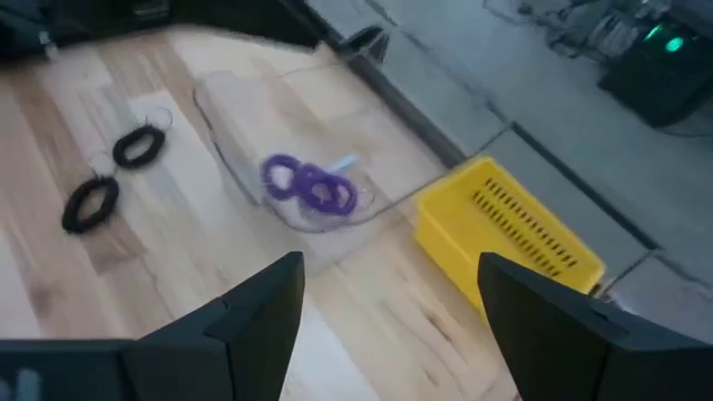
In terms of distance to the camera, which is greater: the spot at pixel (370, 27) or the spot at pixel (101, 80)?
the spot at pixel (370, 27)
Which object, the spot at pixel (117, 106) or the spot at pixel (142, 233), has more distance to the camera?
the spot at pixel (117, 106)
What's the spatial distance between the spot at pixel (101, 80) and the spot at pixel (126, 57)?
4.6 centimetres
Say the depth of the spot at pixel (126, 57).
42.1 centimetres
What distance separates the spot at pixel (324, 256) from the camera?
33.6 centimetres
